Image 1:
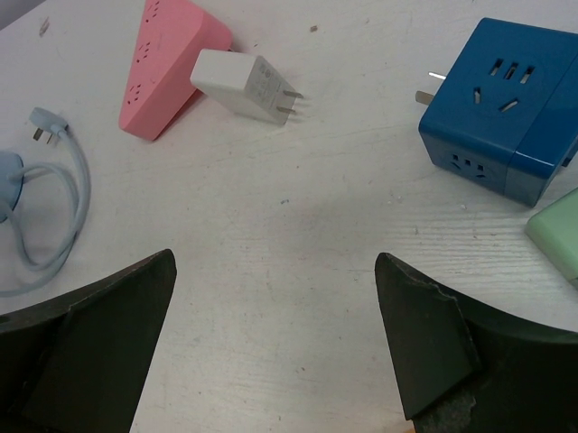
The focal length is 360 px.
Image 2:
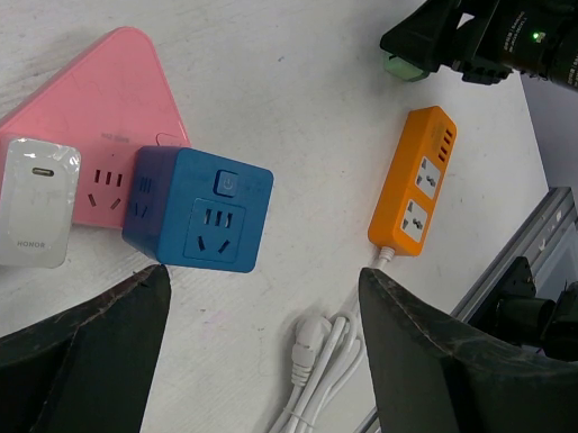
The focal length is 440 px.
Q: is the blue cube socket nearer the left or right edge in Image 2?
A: left
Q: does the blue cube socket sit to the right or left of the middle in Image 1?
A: right
